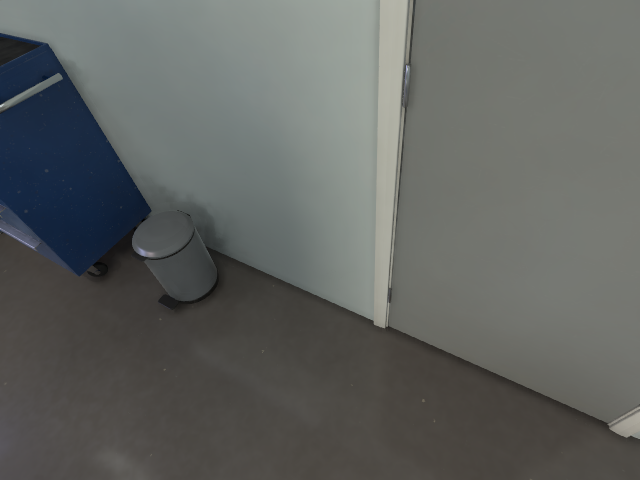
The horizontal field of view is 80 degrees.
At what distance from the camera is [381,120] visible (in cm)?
85.0

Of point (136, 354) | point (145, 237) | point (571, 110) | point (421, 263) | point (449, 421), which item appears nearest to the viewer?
point (571, 110)

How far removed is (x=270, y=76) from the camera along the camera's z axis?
0.941 meters

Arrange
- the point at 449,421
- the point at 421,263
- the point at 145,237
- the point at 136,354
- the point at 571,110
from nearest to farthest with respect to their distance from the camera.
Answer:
1. the point at 571,110
2. the point at 421,263
3. the point at 449,421
4. the point at 145,237
5. the point at 136,354

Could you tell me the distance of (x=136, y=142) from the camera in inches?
60.71

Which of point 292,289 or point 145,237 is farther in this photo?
point 292,289

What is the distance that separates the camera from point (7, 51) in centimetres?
135.8

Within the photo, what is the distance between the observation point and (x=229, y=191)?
144.3 cm

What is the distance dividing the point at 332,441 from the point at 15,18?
72.66 inches

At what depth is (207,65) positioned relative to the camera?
3.363 ft

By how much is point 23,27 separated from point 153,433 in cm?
152.7

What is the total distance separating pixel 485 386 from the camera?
1390 mm

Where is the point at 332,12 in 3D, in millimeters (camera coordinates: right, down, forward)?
(24, -444, 746)

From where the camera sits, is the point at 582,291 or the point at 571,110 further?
the point at 582,291

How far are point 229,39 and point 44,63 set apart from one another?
2.891 ft

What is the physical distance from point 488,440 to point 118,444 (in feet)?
4.263

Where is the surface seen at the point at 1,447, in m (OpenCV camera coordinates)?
(-1.181, 0.770, 1.419)

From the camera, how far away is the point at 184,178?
155.3cm

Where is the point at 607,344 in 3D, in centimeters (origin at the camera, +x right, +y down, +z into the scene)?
(76.0, 27.6, 101.2)

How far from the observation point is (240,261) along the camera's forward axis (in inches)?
73.79

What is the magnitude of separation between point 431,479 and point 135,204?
170.9 centimetres

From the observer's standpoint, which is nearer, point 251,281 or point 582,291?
point 582,291

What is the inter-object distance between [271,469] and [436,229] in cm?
96.6
